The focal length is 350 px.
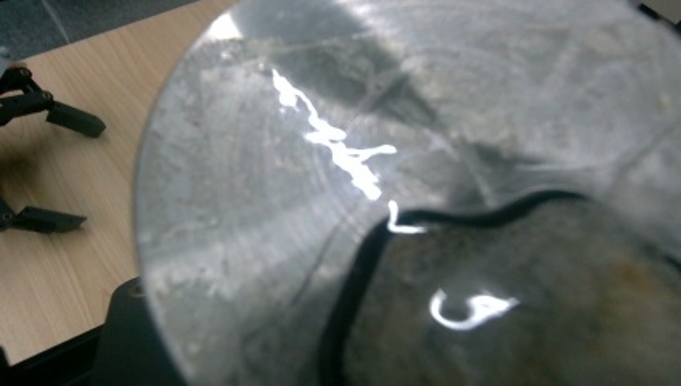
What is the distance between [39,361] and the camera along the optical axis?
0.23 metres

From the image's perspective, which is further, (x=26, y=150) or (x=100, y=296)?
(x=26, y=150)

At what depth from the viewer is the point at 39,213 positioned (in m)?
0.24

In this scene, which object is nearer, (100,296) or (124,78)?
(100,296)

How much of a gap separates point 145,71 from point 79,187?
0.467 ft

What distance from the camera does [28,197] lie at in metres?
0.28

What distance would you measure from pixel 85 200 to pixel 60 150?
60mm

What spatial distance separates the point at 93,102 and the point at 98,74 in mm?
37

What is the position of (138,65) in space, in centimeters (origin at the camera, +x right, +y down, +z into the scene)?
(-21.2, -13.6, 36.7)

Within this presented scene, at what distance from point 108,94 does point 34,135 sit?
0.07 m

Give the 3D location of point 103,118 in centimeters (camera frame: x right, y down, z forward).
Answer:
(-22.5, -7.2, 33.0)

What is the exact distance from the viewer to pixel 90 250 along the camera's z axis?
10.65 inches

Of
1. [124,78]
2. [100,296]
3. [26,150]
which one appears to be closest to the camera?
[100,296]

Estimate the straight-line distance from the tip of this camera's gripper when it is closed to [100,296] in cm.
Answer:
24.4

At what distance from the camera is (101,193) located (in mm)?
294

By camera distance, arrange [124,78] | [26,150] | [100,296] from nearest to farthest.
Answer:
[100,296] → [26,150] → [124,78]

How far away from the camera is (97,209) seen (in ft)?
0.94

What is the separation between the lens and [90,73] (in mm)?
354

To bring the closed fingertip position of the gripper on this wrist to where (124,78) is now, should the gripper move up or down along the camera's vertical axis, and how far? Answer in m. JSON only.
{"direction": "up", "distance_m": 0.128}

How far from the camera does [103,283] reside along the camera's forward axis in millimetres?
260

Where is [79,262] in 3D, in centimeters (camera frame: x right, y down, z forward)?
(-19.9, 5.3, 26.5)

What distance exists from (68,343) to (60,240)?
81 mm

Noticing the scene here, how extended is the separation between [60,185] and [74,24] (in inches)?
47.61

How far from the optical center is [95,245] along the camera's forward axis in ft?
0.90

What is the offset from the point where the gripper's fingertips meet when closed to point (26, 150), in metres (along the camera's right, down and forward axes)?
(-0.283, -0.046, 0.191)
